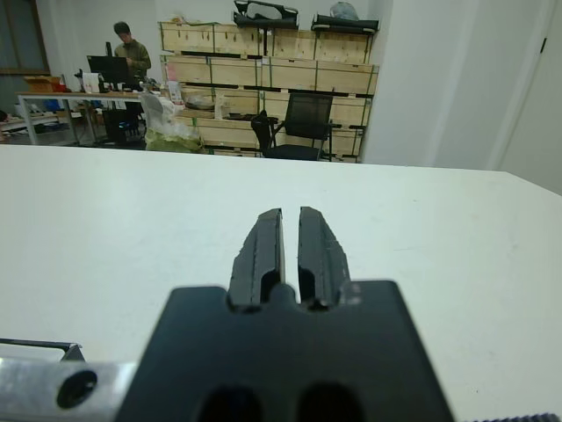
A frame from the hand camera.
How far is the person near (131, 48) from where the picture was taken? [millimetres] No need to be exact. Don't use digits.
Three thousand forty-seven millimetres.
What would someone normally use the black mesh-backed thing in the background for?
It's a chair, used for sitting on.
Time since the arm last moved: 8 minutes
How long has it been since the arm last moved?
8 minutes
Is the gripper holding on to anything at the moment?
No, nothing
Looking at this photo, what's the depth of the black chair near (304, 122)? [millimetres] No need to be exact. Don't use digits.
Two thousand one hundred forty-two millimetres.
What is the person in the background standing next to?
A desk with a monitor
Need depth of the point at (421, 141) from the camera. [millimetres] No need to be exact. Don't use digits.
Two thousand one hundred twenty-six millimetres.
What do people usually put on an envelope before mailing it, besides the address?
A postage stamp
